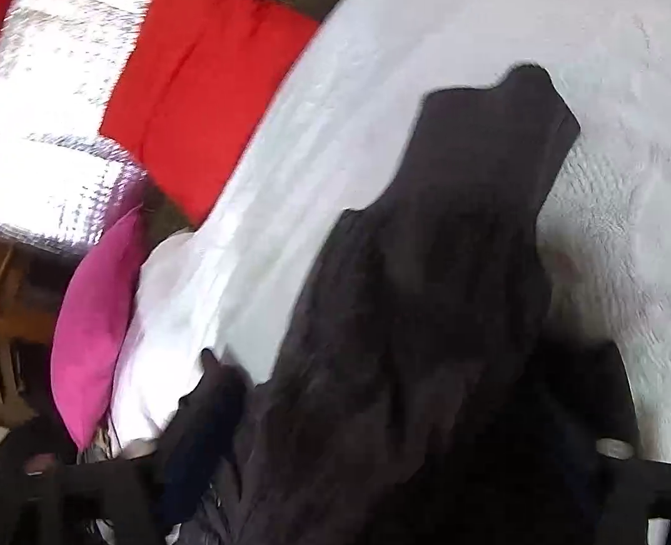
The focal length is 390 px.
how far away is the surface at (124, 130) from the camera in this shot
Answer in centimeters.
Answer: It's 65.5 cm away.
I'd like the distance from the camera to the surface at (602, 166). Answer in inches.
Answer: The surface at (602, 166) sits about 4.8 in away.
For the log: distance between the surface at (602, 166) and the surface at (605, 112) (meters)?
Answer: Somewhere around 0.026 m.
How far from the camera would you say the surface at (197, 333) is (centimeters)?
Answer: I'd estimate 47.4 cm.
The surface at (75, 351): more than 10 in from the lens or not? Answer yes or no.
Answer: Yes
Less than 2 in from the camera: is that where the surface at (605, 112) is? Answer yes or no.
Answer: No
